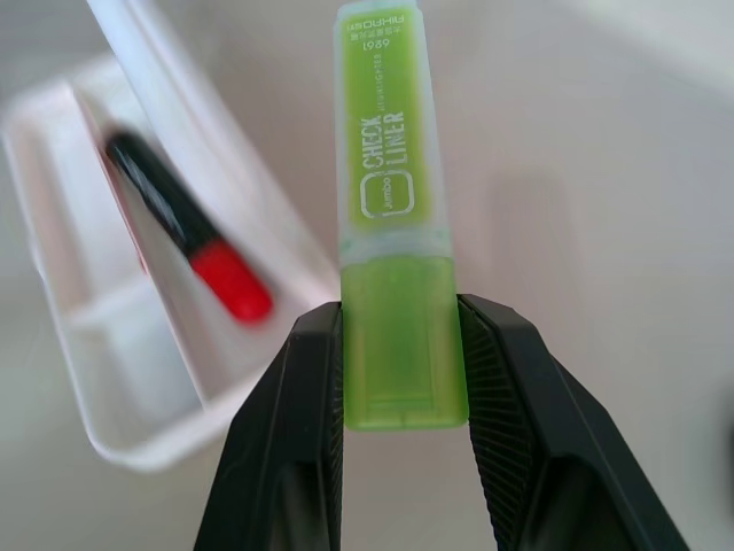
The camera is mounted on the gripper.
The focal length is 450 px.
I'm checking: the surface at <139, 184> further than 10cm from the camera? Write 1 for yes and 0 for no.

1

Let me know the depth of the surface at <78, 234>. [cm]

21cm

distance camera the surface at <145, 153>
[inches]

8in

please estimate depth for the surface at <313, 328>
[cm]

8cm

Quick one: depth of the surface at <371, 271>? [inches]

4in

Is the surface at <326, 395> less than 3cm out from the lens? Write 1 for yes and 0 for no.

0

